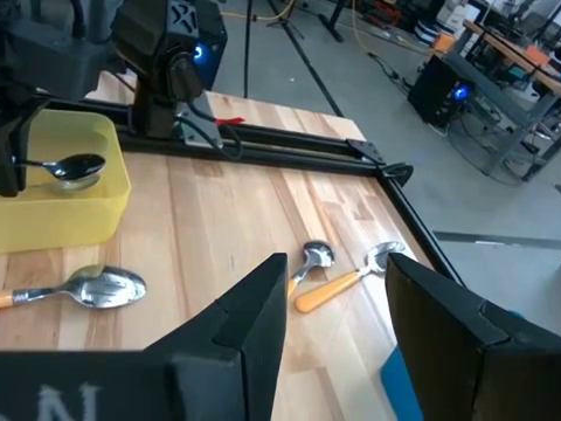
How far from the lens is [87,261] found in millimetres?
359

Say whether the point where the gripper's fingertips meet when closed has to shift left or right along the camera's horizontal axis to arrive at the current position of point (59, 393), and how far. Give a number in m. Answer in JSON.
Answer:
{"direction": "left", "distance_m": 0.040}

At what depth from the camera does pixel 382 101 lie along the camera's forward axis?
11.058 ft

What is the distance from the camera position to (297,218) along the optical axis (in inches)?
19.81

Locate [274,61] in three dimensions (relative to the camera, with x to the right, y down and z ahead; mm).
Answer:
(-48, -1226, 3120)

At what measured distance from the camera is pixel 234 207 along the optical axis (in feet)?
1.56

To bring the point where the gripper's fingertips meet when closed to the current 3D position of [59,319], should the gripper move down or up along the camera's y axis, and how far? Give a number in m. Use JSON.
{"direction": "down", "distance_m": 0.069}

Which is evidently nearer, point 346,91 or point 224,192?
point 224,192

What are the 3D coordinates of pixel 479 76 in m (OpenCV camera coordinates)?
(1.719, -1.155, 3.123)

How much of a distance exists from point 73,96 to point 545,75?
3335 millimetres

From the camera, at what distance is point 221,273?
0.40 m

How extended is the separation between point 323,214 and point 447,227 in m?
1.96

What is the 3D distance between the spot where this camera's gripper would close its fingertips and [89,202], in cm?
28.7

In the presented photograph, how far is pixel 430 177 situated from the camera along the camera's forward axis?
2.64m

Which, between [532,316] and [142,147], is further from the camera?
[532,316]

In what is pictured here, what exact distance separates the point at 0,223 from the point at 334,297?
0.32 meters

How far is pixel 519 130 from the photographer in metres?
2.87

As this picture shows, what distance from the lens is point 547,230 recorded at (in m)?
2.69

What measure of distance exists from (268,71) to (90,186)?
2749 mm

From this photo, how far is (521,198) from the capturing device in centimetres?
294.0

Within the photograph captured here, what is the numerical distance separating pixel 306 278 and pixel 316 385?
0.393 feet

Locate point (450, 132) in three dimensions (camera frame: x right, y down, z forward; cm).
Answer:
(158.7, -72.5, 341.3)

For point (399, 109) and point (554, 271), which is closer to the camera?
point (554, 271)

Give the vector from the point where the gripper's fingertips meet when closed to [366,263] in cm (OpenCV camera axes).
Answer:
(9.3, 5.1, 37.9)

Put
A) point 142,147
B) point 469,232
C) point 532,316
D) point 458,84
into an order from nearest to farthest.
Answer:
point 142,147
point 532,316
point 469,232
point 458,84

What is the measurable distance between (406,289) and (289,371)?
286 millimetres

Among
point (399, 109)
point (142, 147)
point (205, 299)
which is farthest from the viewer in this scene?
point (399, 109)
